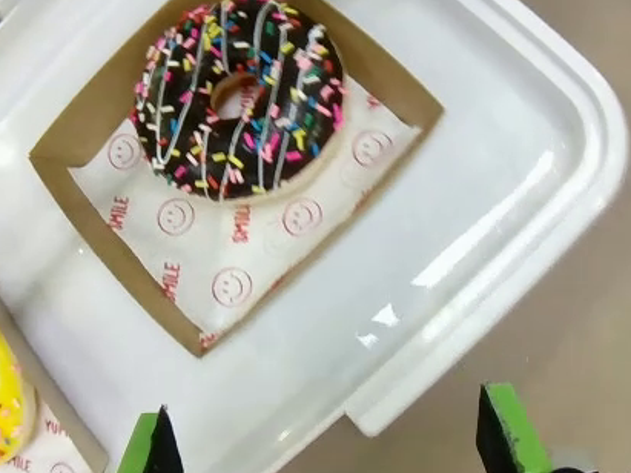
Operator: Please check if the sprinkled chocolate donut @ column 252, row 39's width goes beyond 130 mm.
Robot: No.
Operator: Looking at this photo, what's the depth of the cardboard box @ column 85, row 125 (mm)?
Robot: 250
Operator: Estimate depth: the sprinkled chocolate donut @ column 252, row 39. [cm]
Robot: 22.1
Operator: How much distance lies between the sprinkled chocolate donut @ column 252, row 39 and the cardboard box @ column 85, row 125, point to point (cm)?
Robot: 9.3
